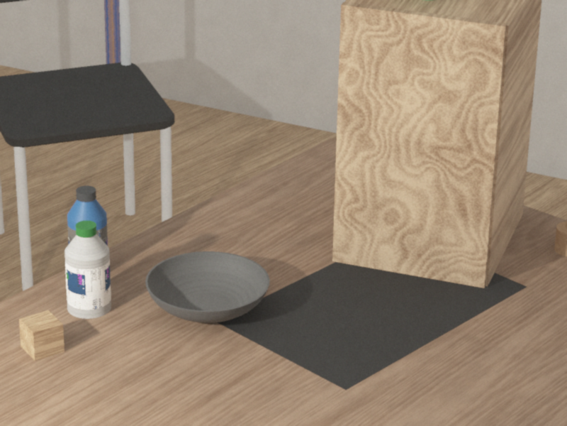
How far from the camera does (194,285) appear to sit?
2542mm

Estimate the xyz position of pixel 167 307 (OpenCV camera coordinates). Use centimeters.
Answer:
(-16.7, 13.6, 241.9)

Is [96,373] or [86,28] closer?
[96,373]

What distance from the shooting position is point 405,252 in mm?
2584

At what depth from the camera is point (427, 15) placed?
240.8 centimetres

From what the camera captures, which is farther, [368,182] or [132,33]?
[132,33]

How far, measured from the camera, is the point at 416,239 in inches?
101.11

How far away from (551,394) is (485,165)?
0.37 meters

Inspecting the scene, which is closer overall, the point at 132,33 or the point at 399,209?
the point at 399,209

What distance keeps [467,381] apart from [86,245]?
578 millimetres

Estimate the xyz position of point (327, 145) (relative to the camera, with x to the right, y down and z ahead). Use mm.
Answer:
(80, -120, 3023)

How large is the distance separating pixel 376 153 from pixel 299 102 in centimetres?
286.2

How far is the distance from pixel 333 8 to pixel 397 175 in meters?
2.71

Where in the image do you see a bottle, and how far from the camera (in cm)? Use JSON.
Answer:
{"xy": [88, 273], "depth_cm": 243.1}

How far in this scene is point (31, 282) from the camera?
14.343 feet

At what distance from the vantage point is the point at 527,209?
2807 mm

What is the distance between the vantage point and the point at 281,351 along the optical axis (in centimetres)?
239.0

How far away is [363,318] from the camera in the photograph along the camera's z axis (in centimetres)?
247.7
